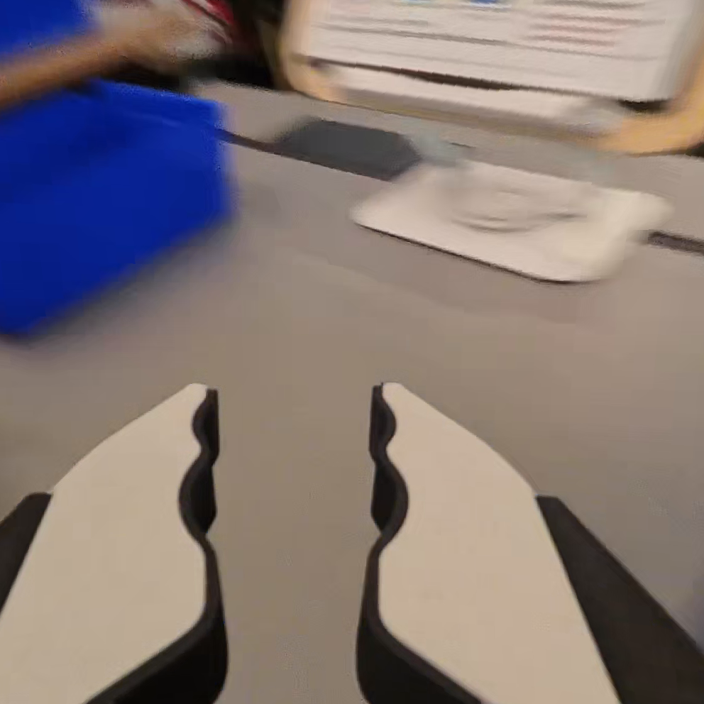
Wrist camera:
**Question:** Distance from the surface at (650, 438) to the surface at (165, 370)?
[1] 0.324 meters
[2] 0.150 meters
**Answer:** [1]

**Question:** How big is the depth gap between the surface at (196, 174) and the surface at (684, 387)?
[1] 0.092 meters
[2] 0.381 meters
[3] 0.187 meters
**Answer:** [3]

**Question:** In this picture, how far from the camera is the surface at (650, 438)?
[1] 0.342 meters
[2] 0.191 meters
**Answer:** [1]

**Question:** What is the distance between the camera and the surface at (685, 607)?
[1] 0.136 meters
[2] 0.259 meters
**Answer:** [2]

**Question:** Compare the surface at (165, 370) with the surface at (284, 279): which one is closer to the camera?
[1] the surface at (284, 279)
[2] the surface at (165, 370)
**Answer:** [2]

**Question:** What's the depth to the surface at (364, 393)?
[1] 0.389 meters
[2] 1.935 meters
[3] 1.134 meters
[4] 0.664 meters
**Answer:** [1]

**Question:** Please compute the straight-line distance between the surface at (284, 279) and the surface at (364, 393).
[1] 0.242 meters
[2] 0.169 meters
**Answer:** [2]

